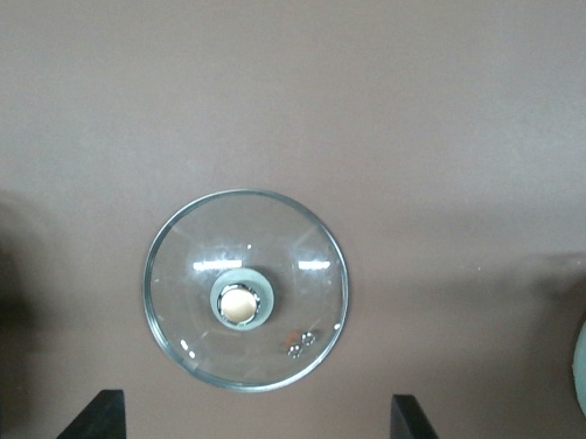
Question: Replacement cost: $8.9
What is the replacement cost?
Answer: The replacement cost is $8.9.

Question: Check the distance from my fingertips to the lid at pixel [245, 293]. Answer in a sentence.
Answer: The lid at pixel [245, 293] lies roughly 12.3 in from the fingertips.

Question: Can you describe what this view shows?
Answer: A round, clear lid with a knob in the middle rests on a plain brownish surface. Bright light reflections show on the glass, and two dark gripper tips stick up from the bottom edge. Part of a pale green object is just visible at the right edge.

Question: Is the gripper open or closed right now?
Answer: The gripper is open, with its two tips well apart.

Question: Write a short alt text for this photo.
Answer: Clear glass lid on a brown surface

